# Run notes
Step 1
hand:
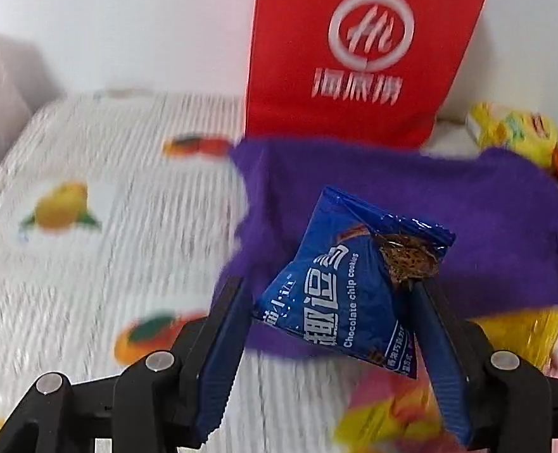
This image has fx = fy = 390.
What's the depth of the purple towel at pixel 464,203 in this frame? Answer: 39.7 cm
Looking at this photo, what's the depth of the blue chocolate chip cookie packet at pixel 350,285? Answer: 11.4 cm
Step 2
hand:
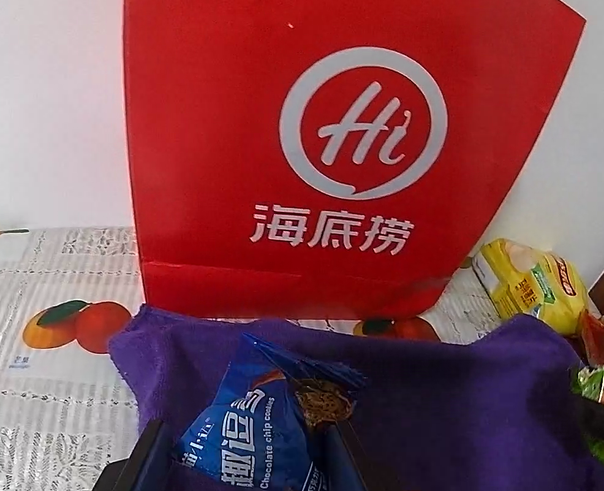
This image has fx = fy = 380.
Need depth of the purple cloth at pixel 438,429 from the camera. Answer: 21.6 cm
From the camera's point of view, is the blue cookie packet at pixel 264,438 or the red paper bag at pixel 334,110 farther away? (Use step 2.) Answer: The red paper bag
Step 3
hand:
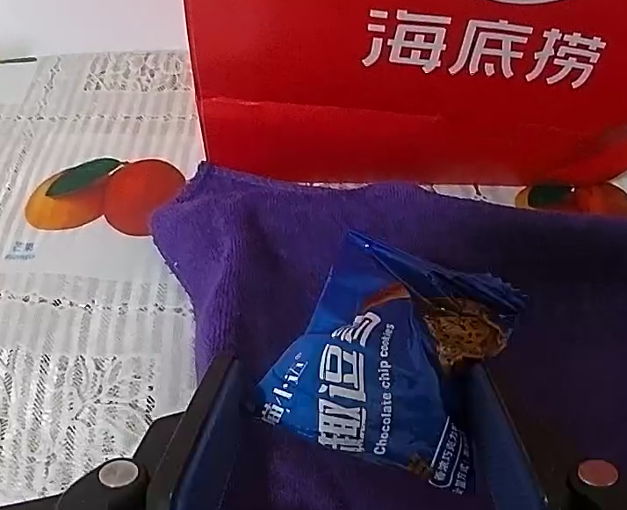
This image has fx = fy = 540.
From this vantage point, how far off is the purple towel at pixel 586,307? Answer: 21.4 cm
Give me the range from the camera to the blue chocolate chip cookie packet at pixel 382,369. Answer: 11.3 cm
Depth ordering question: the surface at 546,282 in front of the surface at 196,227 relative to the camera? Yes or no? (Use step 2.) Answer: No
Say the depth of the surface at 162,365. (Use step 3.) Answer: 20.1 cm
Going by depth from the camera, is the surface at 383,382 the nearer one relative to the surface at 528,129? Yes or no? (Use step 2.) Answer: No
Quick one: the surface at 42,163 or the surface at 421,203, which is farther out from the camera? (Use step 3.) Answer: The surface at 42,163
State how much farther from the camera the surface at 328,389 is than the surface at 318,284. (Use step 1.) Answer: 13.7 cm
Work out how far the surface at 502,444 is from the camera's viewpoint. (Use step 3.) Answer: 8.7 cm
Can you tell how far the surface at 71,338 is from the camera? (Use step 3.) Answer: 20.5 cm
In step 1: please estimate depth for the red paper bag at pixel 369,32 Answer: 33.2 cm
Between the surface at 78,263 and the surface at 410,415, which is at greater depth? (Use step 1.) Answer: The surface at 78,263
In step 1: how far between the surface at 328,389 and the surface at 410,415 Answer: 7.0 cm
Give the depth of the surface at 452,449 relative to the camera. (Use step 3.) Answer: 10.5 cm
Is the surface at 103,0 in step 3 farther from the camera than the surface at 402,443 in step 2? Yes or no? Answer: Yes
